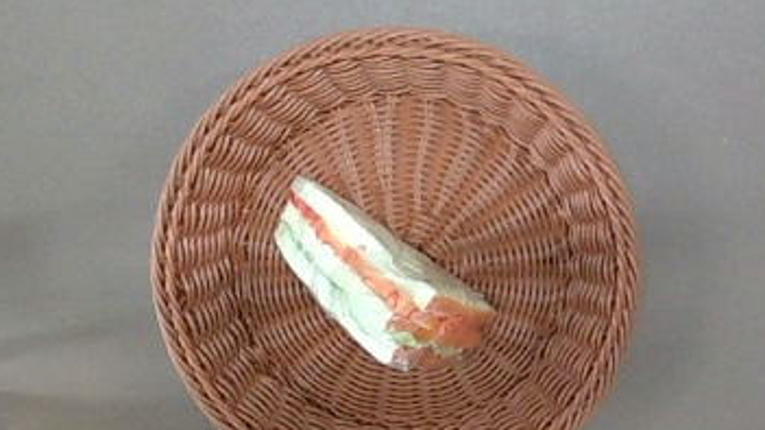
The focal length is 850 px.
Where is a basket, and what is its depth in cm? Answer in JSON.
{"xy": [423, 125], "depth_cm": 53.0}
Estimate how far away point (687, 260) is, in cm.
56.1
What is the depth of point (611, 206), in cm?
49.6
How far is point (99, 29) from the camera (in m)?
0.530
